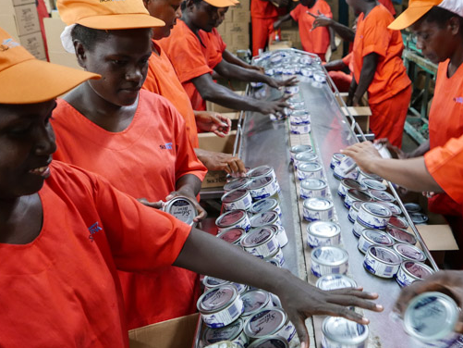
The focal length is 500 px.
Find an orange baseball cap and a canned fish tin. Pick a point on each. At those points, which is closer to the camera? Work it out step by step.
Orange baseball cap: pixel (105, 7), depth ≈ 104.1 cm
Canned fish tin: pixel (432, 320), depth ≈ 80.9 cm
Depths: 80.9 < 104.1
Answer: canned fish tin
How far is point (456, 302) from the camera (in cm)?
82.9
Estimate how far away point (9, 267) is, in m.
0.702
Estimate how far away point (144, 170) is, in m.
1.146
